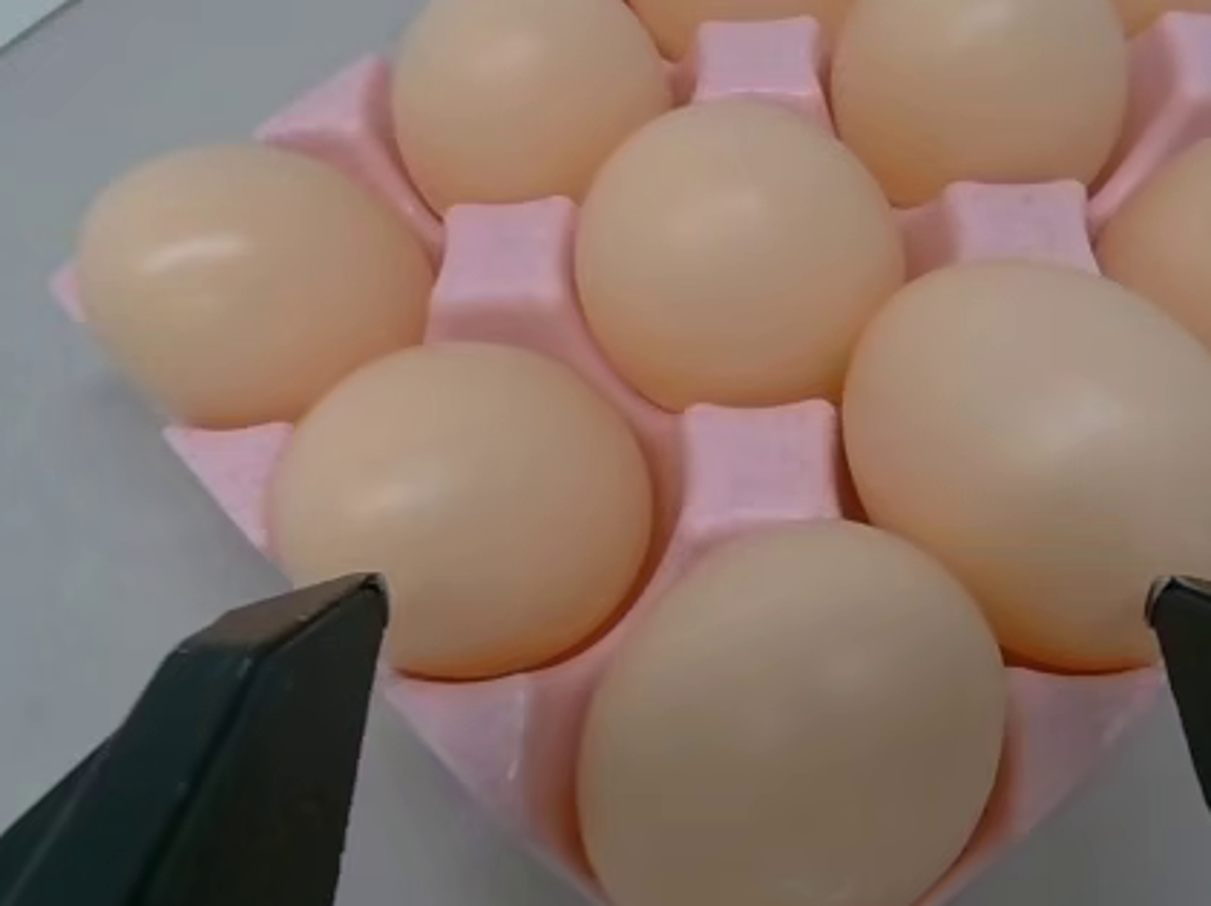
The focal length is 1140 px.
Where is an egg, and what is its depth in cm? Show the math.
Pixel: (792, 726)
Edge pixels: (612, 659), (968, 837)
Size in pixels = √((968 − 612)² + (837 − 659)²) = 398 px
True size ≈ 3.7 cm
Depth = focal length × true size / size in pixels = 1140 × 3.7 / 398 = 10.6 cm
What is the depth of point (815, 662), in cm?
9.8
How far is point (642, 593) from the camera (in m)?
0.13
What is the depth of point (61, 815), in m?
0.07
